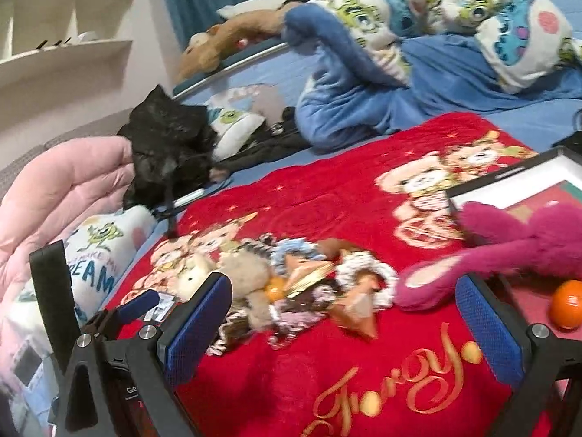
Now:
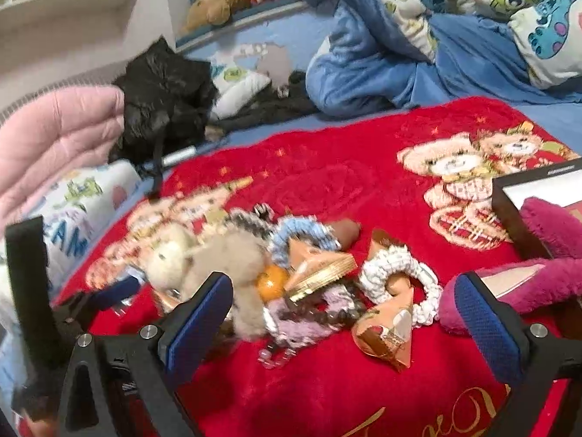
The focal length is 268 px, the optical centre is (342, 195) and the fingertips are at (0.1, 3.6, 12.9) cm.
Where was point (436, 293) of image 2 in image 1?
[393, 283]
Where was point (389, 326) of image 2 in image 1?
[351, 304]
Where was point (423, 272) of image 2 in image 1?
[383, 269]
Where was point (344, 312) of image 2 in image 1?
[326, 302]
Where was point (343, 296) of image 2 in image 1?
[326, 291]
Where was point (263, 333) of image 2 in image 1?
[271, 324]
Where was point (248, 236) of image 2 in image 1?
[255, 257]
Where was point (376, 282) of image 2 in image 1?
[347, 278]
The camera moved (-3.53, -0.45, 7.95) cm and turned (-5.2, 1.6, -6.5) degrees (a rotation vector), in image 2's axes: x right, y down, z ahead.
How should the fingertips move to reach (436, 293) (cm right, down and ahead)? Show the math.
In image 1: (393, 283)
Lens distortion: too large to triangulate
Depth: about 18.3 cm
Right of the camera: about 7.0 cm
Down from the camera: about 7.3 cm
From the fingertips = (right, down, depth) - fingertips = (7.0, 7.3, 18.3) - (0.1, 3.6, 12.9) = (6.9, 3.7, 5.4) cm
Would closing now pinch that exact spot? no
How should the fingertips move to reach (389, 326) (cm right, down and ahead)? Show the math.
In image 1: (351, 304)
Lens distortion: too large to triangulate
Depth: about 14.3 cm
Right of the camera: about 2.8 cm
Down from the camera: about 7.7 cm
From the fingertips = (right, down, depth) - fingertips = (2.8, 7.7, 14.3) - (0.1, 3.6, 12.9) = (2.7, 4.1, 1.4) cm
Would closing now pinch that exact spot? no
